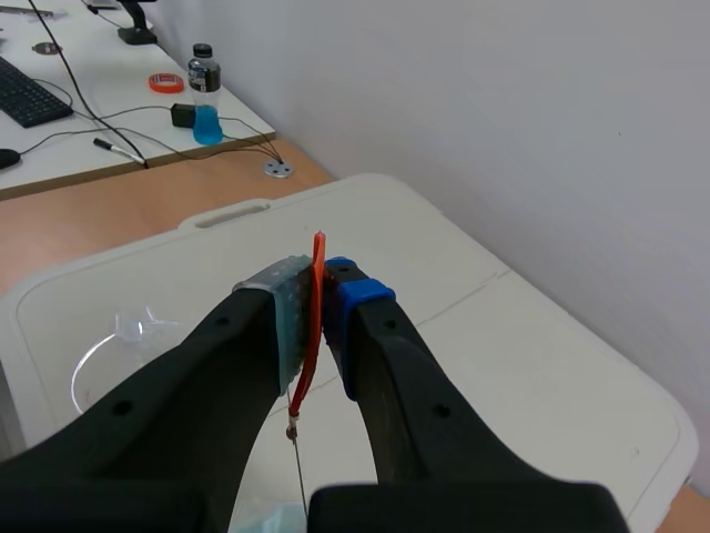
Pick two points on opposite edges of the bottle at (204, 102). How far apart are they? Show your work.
Real span ≈ 22.3 cm
Endpoints: (203, 43), (206, 144)
Span in pixels = sqrt((206 - 203)^2 + (144 - 43)^2) = 101 px
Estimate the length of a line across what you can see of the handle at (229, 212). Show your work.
Real span ≈ 12.7 cm
Endpoints: (180, 228), (270, 200)
Span in pixels = sqrt((270 - 180)^2 + (228 - 200)^2) = 94 px
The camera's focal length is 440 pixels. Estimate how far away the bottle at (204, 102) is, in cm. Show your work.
Distance = focal length * real span / span in pixels = 440 * 22.3 / 101 = 97.1 cm
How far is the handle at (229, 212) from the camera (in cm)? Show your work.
Distance = focal length * real span / span in pixels = 440 * 12.7 / 94 = 59.4 cm
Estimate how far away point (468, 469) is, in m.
0.054
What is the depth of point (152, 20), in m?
1.509
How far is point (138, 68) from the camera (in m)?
1.262
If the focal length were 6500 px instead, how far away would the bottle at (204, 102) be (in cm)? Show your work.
Distance = focal length * real span / span in pixels = 6500 * 22.3 / 101 = 1435.1 cm
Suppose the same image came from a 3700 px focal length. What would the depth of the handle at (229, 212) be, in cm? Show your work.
Distance = focal length * real span / span in pixels = 3700 * 12.7 / 94 = 499.9 cm
